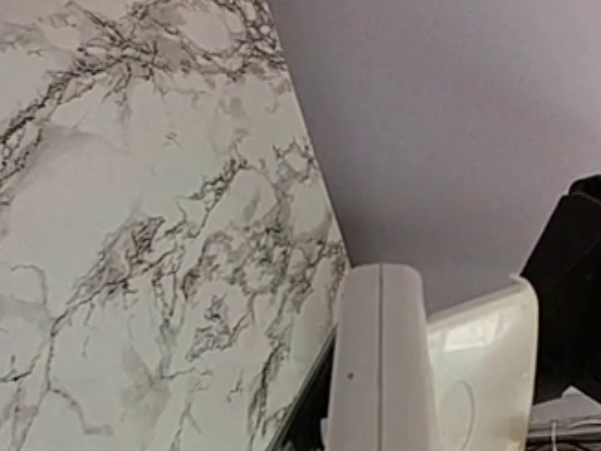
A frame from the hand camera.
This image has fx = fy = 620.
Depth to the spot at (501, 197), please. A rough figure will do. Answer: 695 millimetres
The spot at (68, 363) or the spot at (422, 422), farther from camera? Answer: the spot at (68, 363)
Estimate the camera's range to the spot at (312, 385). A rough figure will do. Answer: 592 millimetres
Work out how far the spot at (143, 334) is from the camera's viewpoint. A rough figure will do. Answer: 395 millimetres
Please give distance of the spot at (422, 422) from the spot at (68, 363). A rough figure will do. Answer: 294 millimetres
